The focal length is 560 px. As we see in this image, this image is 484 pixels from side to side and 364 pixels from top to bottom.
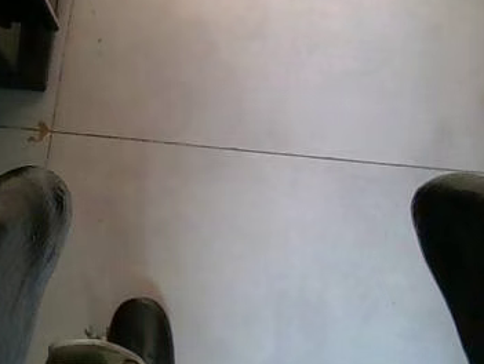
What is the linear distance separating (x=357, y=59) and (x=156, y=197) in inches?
12.22

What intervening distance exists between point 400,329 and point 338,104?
0.279m

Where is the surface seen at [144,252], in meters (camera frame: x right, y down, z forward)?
(-0.117, 0.083, 0.657)

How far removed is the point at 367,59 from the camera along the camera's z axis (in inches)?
28.26

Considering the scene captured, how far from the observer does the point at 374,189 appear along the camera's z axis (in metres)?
0.695

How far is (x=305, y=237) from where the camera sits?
67.8 centimetres

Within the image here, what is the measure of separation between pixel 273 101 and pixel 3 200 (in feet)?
2.069

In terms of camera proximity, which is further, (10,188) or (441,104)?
(441,104)

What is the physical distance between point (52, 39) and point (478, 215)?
25.75 inches

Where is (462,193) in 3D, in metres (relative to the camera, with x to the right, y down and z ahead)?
(0.035, 0.002, 0.093)

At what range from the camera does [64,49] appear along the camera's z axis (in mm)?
673

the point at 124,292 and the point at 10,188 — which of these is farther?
the point at 124,292

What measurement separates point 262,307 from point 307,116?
0.238 meters

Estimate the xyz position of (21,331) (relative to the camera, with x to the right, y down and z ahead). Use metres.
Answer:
(-0.032, 0.022, 0.079)

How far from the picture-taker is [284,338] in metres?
0.662

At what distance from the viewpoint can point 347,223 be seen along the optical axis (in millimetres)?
686

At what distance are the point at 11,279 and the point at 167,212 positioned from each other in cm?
59.5

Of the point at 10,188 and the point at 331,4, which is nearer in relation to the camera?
the point at 10,188

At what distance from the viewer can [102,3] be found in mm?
687

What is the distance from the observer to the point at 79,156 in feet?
2.175

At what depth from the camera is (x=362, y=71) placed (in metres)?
0.715
